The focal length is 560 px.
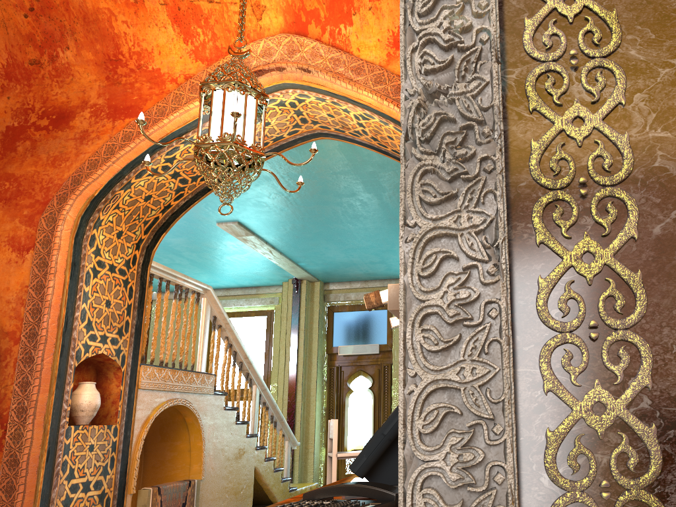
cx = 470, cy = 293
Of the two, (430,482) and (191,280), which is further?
(191,280)

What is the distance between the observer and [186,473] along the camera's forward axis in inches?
272

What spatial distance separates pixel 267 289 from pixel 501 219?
41.2 ft

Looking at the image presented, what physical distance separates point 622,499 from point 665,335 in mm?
363

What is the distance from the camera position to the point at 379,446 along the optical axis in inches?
65.9

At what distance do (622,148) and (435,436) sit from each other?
0.79m

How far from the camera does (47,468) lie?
4.62 metres

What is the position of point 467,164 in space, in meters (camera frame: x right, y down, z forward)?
(-0.02, -0.29, 1.28)

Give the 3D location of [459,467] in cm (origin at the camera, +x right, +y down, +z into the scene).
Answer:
(-2, 34, 111)

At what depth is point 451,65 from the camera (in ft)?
4.38

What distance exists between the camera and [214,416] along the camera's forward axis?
7267 mm

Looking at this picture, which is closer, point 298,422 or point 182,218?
point 182,218

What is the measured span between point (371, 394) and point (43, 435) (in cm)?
806

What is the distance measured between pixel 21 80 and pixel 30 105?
25 centimetres

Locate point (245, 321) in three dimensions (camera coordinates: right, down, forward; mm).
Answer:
(-5241, 629, 12933)

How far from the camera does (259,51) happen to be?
5.02m

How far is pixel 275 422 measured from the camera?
9391 millimetres

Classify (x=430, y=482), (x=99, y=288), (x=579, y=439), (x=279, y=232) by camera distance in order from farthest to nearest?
(x=279, y=232) → (x=99, y=288) → (x=579, y=439) → (x=430, y=482)

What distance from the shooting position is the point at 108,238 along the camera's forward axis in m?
5.42

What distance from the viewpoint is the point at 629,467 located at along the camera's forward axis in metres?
1.19

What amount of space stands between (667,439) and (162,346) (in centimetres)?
653

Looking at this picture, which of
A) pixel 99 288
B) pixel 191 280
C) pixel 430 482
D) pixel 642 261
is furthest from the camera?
pixel 191 280

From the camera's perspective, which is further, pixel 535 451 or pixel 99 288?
pixel 99 288
